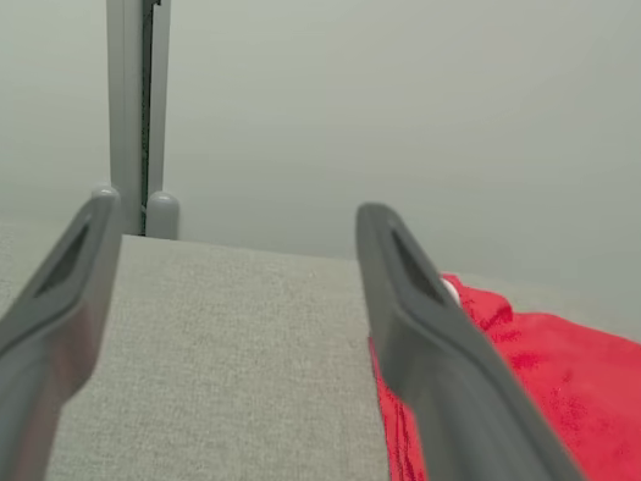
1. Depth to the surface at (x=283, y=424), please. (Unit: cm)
About 30.3 cm
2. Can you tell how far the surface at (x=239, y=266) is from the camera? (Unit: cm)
About 41.6 cm
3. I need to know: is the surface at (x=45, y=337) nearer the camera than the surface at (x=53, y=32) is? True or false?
True
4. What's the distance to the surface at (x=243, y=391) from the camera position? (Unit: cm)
About 31.4 cm
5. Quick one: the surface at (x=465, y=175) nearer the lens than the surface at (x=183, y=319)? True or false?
False
